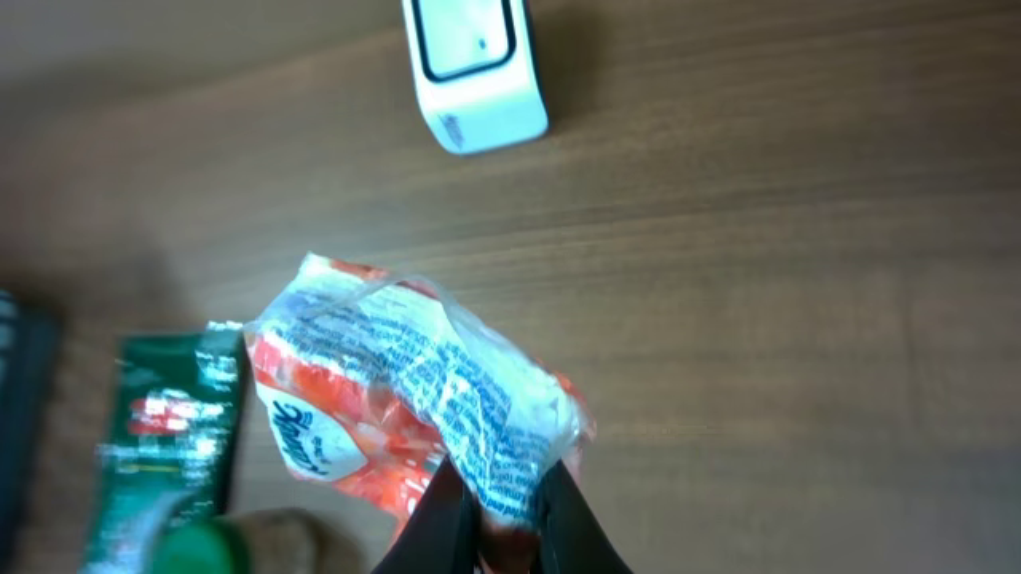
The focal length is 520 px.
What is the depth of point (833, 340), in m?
0.310
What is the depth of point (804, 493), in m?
0.293
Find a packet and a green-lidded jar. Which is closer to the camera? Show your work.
Packet: pixel (165, 453), depth ≈ 42.2 cm
Green-lidded jar: pixel (260, 542), depth ≈ 33.3 cm
Depths: 33.3 < 42.2
Closer to the camera: green-lidded jar
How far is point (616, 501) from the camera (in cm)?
32.3
